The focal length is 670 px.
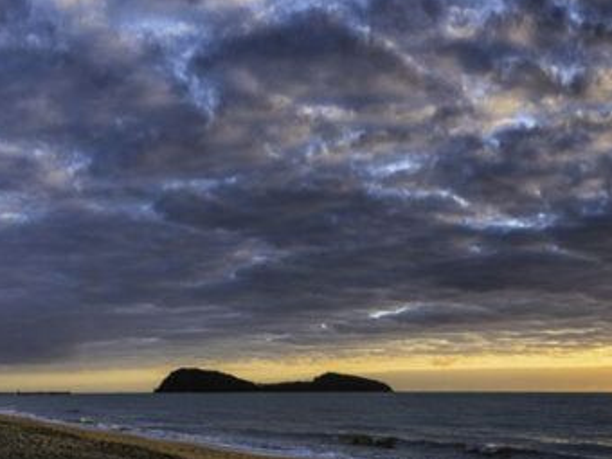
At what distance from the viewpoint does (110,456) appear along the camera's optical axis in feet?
58.5

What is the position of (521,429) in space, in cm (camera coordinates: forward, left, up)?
(5218, -1628, -1519)

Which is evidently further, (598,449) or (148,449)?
(598,449)

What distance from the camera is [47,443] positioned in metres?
20.7

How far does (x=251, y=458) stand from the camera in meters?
23.9

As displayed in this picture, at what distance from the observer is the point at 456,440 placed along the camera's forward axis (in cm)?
4165

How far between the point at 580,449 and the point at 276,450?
17.8 m

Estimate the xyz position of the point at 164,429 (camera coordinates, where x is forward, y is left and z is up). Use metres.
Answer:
(45.92, 9.75, -13.72)

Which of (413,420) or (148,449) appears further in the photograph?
(413,420)

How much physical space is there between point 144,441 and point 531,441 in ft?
78.8

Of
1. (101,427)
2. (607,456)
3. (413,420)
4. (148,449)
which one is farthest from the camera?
(413,420)

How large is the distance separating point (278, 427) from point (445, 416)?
1041 inches

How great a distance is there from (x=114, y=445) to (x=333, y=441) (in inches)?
731

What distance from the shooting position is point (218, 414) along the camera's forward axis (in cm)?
7432

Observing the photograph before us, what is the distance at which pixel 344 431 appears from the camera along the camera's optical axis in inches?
1992

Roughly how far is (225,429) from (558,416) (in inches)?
1651

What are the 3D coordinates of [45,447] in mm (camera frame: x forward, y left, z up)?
(19179, 7543, -6301)

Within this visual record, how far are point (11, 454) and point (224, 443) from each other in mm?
17683

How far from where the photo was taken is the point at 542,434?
4761 centimetres

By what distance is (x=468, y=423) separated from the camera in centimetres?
5838

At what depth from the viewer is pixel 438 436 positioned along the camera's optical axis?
147 feet

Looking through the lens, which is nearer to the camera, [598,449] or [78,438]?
[78,438]

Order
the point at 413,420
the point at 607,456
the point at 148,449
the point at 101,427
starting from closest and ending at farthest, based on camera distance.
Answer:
1. the point at 148,449
2. the point at 607,456
3. the point at 101,427
4. the point at 413,420
